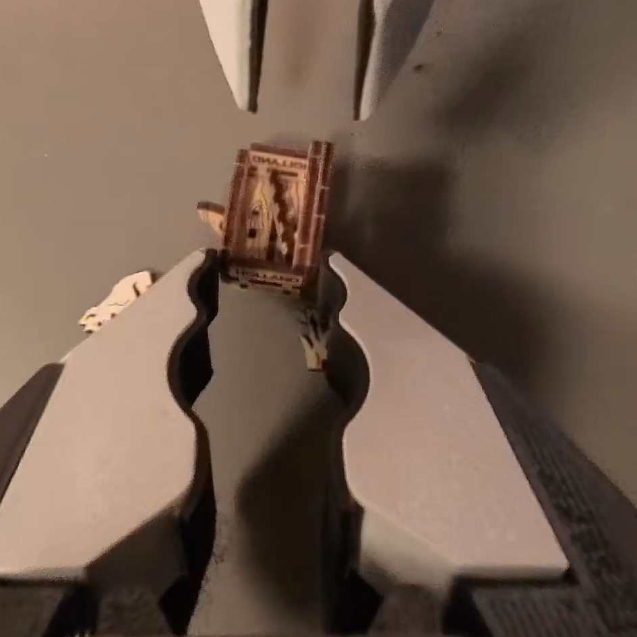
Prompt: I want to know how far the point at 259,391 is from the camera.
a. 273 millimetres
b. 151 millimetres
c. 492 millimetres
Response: b

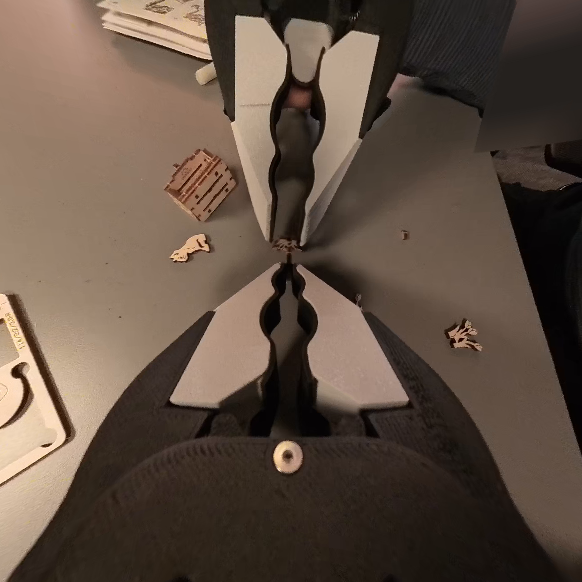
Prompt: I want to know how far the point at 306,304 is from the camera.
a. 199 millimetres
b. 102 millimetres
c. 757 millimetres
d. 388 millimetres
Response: b

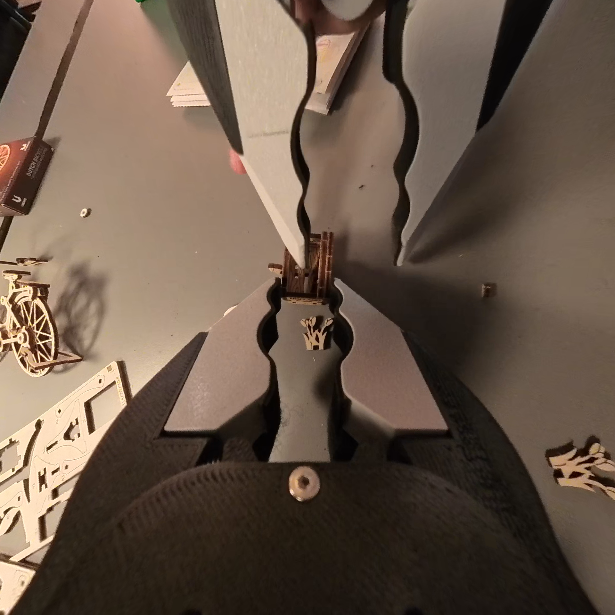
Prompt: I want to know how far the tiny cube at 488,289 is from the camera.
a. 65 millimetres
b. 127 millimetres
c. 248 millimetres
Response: b

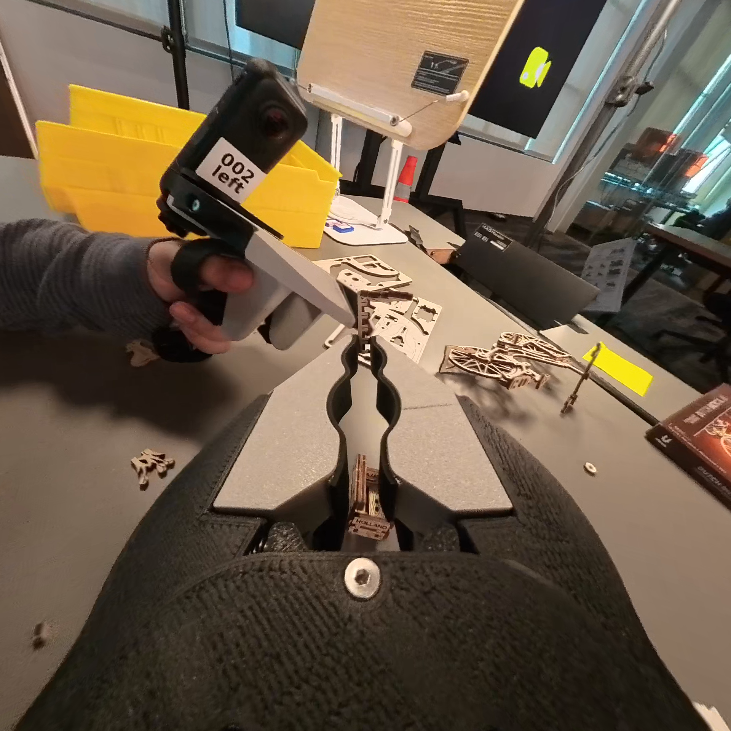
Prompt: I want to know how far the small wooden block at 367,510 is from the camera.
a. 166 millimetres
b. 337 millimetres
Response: a

